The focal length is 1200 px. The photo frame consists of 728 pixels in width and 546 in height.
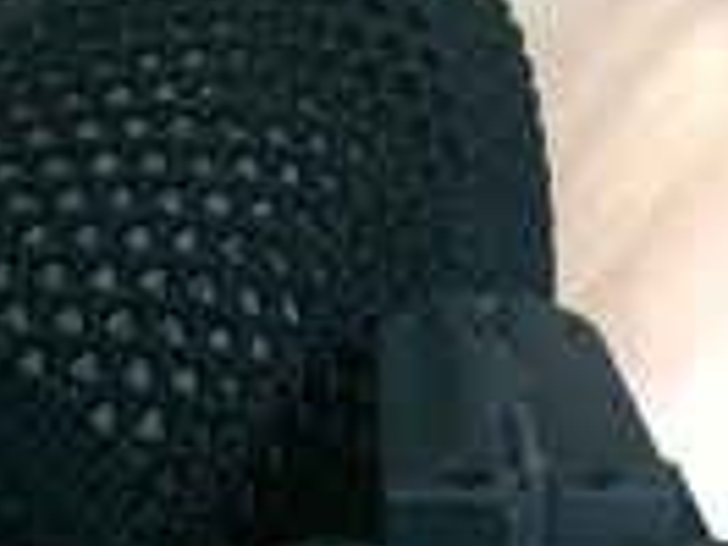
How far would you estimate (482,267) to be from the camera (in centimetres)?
12.6

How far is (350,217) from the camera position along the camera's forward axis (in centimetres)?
11.3

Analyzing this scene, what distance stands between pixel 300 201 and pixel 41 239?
2.4 centimetres

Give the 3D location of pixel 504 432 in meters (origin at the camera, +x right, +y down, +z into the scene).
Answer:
(0.010, 0.012, 0.088)

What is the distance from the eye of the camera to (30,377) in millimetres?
93

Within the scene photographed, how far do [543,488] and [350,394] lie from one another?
0.028 meters

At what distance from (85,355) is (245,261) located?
1.6cm

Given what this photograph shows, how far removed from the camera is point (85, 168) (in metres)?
0.103

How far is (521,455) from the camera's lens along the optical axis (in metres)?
0.085

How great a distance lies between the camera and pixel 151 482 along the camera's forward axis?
0.305 ft

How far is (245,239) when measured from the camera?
104 millimetres

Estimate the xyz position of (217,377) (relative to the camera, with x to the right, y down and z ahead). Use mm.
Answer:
(-12, 9, 98)

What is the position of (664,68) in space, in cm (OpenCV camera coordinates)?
(4.6, -3.1, 18.7)

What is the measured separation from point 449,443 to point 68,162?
4.2cm

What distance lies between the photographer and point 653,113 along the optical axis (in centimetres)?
18.3

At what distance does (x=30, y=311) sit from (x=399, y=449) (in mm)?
32

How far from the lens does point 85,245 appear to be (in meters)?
0.098

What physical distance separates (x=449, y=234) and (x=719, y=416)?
64 mm
